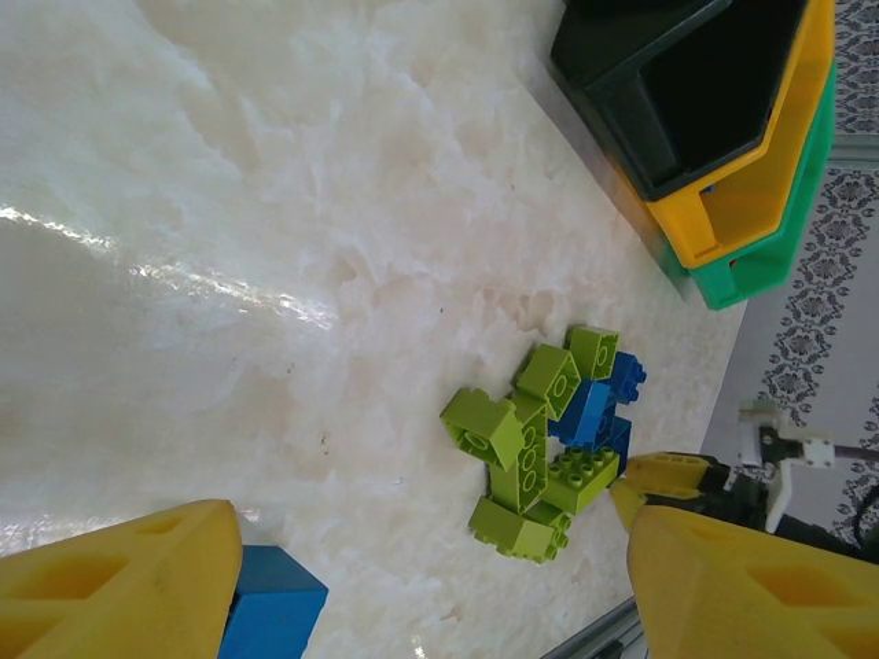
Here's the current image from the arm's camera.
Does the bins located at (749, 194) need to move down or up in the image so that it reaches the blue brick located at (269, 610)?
down
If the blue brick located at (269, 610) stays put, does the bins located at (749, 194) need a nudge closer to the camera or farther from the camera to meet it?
closer
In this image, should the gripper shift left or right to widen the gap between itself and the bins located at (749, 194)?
left
